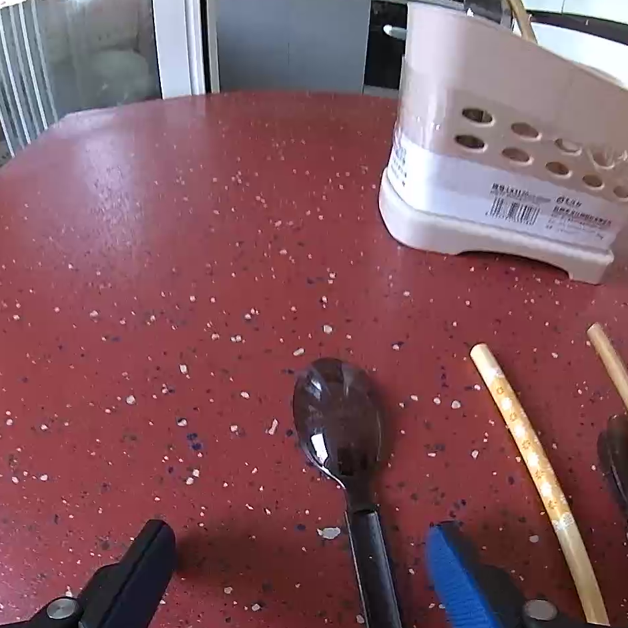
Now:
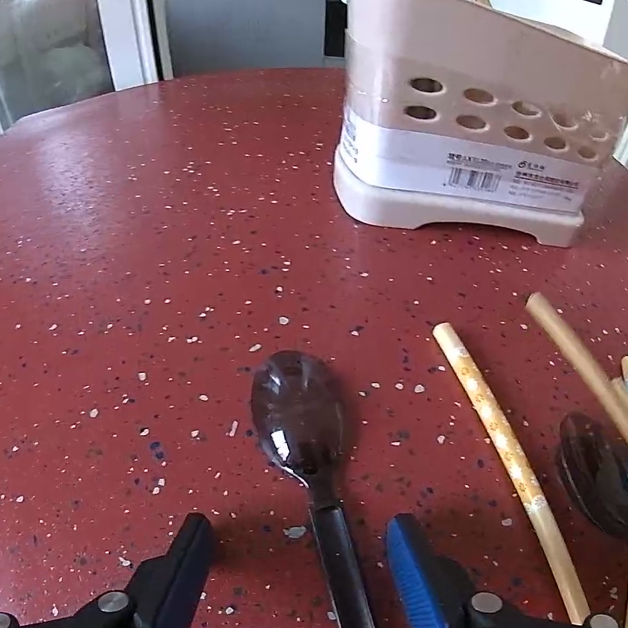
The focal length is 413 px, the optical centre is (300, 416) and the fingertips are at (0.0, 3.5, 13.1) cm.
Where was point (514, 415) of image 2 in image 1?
[544, 437]
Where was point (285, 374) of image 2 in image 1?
[327, 380]
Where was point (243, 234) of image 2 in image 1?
[290, 244]
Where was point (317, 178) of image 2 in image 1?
[362, 199]
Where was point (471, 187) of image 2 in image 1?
[511, 219]
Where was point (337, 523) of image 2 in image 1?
[372, 527]
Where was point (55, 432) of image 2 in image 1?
[88, 415]
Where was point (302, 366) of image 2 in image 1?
[343, 374]
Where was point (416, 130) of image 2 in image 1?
[464, 158]
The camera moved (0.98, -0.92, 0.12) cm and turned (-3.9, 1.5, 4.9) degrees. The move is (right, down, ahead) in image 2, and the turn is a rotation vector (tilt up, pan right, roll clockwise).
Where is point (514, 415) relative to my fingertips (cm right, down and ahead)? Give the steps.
Match in image 1: (544, 437)
Lens distortion: large, but it has little effect on this depth
With the camera's turn undone = (544, 437) rotated by (3.9, -1.5, -4.9) degrees = (529, 389)
Disparity in y = 389 - 415 = -26 px
Pixels from centre = 389 - 416 = -27 px
Depth = (focal length × move down - pixels from centre × move ahead) / disparity = (413 × (-0.92) - (-27) × 0.12) / (-26) = (-379.96 - (-3.24)) / (-26) = -376.72 / (-26) = 14.5 cm
Right of the camera ≈ 8.3 cm
Down from the camera ≈ -0.1 cm
Offset = (right, down, depth) - fingertips = (8.3, -0.1, 14.5) - (0.0, 3.5, 13.1) = (8.3, -3.6, 1.4) cm
Would closing now pinch that exact spot? no
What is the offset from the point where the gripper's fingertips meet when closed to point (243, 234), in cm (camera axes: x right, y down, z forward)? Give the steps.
Match in image 1: (290, 244)
Lens distortion: too large to triangulate
Estimated depth ≈ 19.0 cm
Right of the camera ≈ -2.9 cm
Down from the camera ≈ -9.1 cm
Offset = (right, down, depth) - fingertips = (-2.9, -9.1, 19.0) - (0.0, 3.5, 13.1) = (-2.9, -12.6, 5.9) cm
Would closing now pinch that exact spot? no
